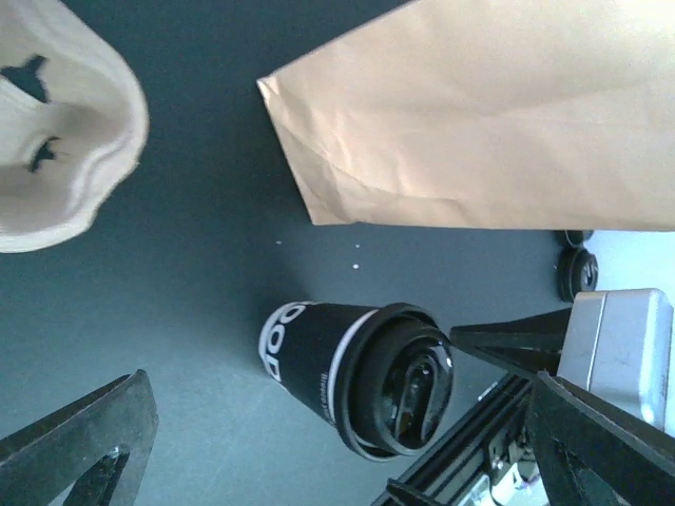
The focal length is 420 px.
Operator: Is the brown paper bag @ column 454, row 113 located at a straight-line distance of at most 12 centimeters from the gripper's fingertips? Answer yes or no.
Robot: no
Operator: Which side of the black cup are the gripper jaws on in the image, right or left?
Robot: left
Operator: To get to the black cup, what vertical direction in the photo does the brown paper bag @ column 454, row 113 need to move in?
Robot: down
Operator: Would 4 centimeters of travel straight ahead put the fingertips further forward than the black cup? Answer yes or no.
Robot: no
